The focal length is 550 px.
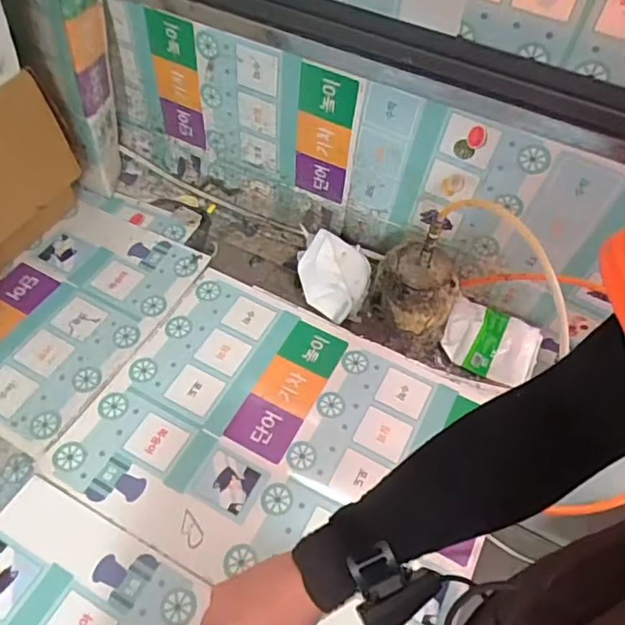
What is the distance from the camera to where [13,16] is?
2.676 ft

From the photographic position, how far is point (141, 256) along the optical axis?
2.990 ft

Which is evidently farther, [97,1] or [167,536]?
[97,1]

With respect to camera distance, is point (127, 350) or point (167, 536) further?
point (127, 350)

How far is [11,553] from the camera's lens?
0.64 metres

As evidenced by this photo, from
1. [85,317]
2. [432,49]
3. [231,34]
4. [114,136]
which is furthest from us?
[114,136]

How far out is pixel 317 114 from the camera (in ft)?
2.60

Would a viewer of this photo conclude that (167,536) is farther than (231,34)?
No

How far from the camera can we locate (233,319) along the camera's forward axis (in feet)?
2.77

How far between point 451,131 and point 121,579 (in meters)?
0.68

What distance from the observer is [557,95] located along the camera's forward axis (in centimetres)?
63.3

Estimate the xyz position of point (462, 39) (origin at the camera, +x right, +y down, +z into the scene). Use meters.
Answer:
(0.173, -0.314, 0.635)

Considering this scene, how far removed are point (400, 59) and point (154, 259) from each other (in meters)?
0.48

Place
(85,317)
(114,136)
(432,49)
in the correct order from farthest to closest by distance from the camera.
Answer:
(114,136)
(85,317)
(432,49)

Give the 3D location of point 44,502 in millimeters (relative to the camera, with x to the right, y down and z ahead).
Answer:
(-328, 233, 675)

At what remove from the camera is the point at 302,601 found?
42.5 centimetres

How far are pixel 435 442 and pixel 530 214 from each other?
0.42 meters

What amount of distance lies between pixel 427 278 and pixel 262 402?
11.31 inches

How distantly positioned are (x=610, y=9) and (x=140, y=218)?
736mm

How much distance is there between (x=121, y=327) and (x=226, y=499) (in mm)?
308

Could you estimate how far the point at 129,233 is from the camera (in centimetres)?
94.1

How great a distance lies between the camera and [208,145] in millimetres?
943

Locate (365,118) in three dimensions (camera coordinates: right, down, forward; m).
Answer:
(0.072, -0.267, 0.757)
